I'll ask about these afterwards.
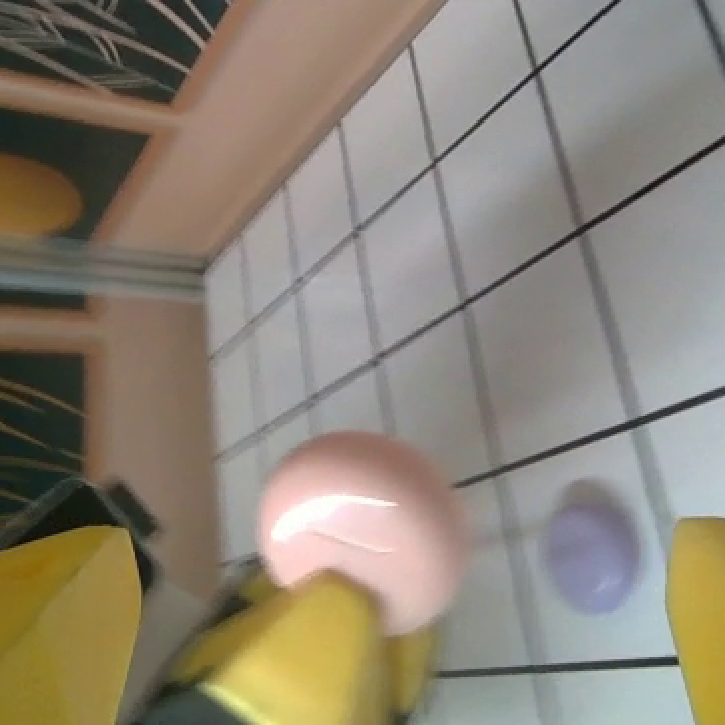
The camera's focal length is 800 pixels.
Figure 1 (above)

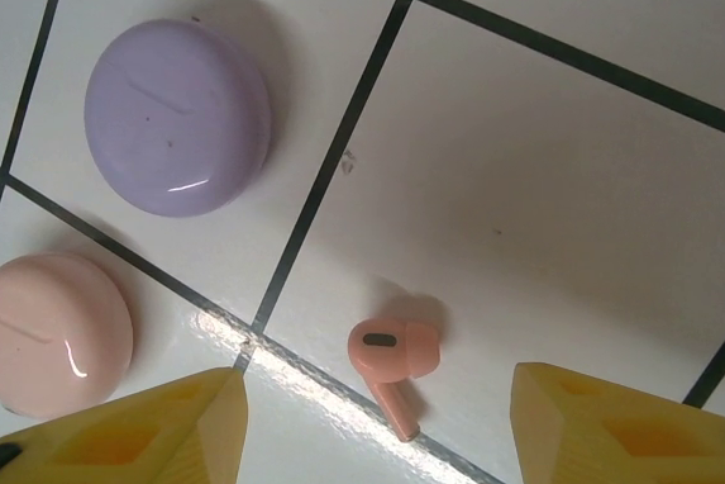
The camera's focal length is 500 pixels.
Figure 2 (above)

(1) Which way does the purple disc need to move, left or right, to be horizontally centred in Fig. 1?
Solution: Left.
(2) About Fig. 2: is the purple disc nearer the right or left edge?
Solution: Left.
